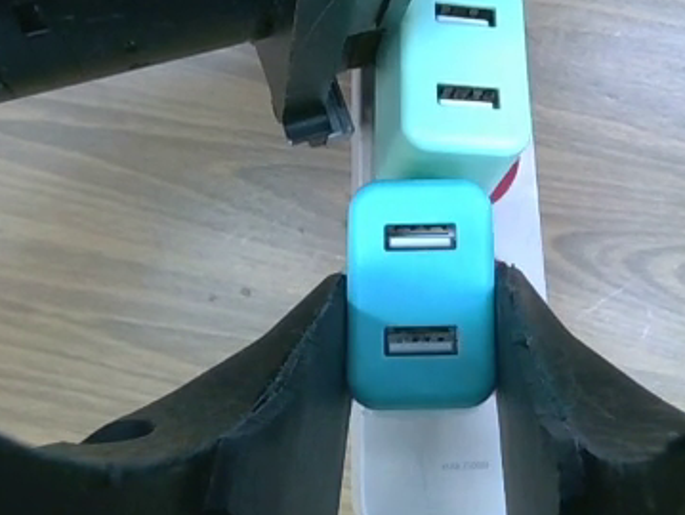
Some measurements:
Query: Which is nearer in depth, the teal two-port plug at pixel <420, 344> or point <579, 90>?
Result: the teal two-port plug at pixel <420, 344>
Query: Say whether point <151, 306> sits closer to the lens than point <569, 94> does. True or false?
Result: false
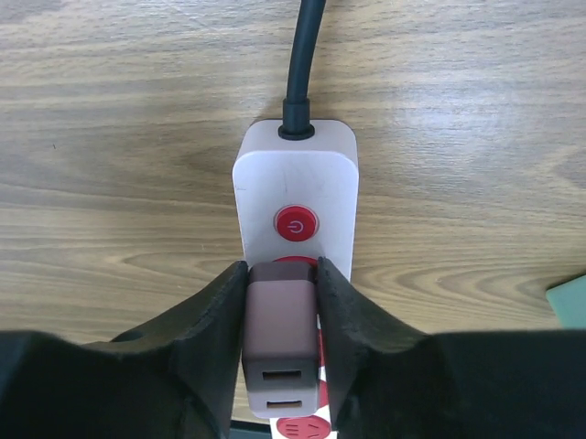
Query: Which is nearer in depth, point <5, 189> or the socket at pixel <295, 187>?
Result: the socket at pixel <295, 187>
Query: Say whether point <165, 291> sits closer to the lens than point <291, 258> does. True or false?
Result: false
